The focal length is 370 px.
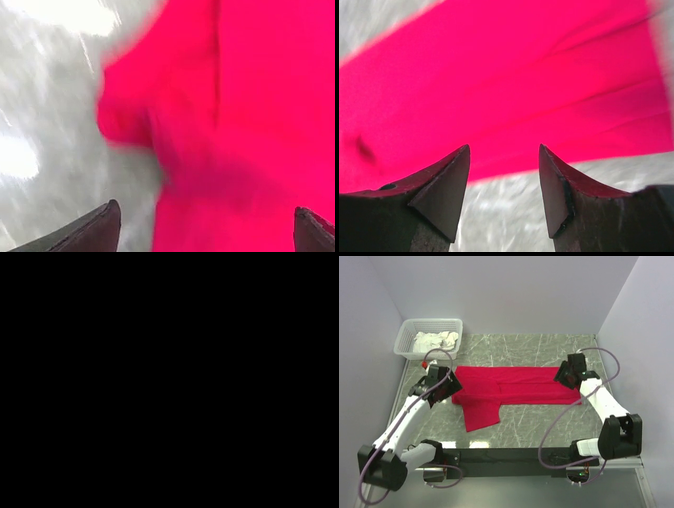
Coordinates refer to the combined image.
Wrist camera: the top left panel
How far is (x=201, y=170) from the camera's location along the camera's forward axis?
0.268 m

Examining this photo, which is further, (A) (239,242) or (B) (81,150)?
(A) (239,242)

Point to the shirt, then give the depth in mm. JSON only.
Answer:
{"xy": [318, 110], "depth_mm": 282}

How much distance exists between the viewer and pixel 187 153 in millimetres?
259

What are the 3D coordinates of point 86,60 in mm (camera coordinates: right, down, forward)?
(-50, -41, 252)

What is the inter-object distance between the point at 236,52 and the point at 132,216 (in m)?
0.138

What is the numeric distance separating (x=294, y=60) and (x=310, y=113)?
0.042m

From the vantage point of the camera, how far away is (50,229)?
0.862 ft

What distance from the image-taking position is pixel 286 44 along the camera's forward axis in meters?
0.270

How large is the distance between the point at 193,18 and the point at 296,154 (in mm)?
126

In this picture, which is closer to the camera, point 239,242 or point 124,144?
point 124,144

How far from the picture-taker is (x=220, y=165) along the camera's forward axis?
0.884 ft

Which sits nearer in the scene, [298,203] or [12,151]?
[12,151]

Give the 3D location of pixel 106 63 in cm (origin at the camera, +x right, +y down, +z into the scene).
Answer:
(-3.8, -4.0, 25.5)

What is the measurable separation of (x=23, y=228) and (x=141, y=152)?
0.308ft

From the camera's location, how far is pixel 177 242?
0.280 metres

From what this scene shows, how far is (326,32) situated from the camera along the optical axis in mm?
276

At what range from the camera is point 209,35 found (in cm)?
26.0
